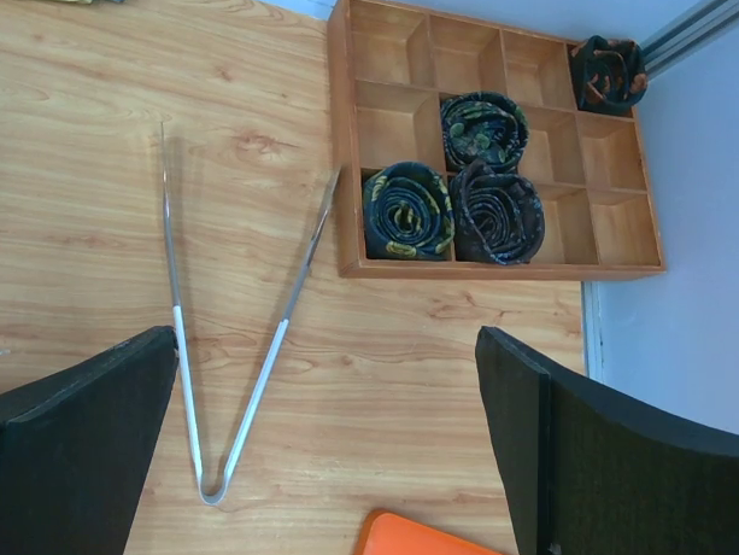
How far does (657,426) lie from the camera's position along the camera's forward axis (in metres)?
0.080

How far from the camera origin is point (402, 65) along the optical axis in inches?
20.78

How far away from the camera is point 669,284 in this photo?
0.549 m

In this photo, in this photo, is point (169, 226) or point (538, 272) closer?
point (169, 226)

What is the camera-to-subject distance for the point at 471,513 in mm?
465

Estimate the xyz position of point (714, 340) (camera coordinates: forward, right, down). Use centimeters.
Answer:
(50.0, 32.3, 5.9)

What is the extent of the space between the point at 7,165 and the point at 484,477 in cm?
47.3

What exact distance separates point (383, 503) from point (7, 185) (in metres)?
0.390

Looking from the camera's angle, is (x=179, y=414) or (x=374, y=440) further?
(x=374, y=440)

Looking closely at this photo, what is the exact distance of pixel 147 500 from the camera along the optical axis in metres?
0.370

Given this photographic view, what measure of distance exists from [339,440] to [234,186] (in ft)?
0.766

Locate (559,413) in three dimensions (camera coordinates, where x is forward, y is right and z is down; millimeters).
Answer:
(94, 34, 24)

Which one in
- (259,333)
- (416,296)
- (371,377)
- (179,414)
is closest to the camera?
(179,414)

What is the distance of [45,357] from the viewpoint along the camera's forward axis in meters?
0.362

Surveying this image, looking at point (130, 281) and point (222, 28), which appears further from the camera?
point (222, 28)

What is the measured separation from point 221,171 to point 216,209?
34mm

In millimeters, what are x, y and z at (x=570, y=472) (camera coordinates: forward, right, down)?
(90, 34, 33)

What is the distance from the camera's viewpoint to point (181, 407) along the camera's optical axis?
0.391m

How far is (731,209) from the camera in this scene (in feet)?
1.632

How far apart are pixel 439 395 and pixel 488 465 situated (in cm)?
7.9

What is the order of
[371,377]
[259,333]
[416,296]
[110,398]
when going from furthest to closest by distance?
[416,296] > [371,377] > [259,333] > [110,398]

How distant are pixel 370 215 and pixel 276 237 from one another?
88mm

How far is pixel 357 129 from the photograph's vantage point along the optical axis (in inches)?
17.64
